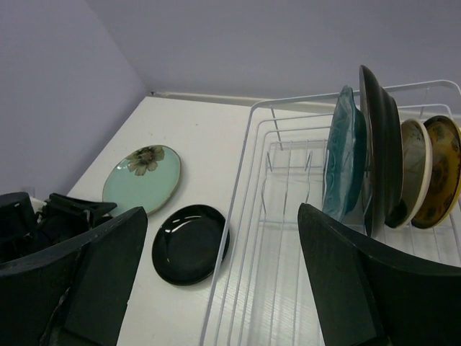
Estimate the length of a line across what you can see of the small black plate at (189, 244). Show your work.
Real size ≈ 14.7 cm
Edge pixels: (177, 284), (195, 204)
Size in the image = √((195 − 177)² + (284 − 204)²) = 82 px
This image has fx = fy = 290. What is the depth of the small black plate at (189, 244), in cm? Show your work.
Depth = focal length × real size ÷ size in the image = 290 × 14.7 ÷ 82 = 52.0 cm
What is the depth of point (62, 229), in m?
0.48
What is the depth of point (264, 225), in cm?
48.9
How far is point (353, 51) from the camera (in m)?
0.49
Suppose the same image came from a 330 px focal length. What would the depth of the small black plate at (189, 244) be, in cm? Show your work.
Depth = focal length × real size ÷ size in the image = 330 × 14.7 ÷ 82 = 59.2 cm
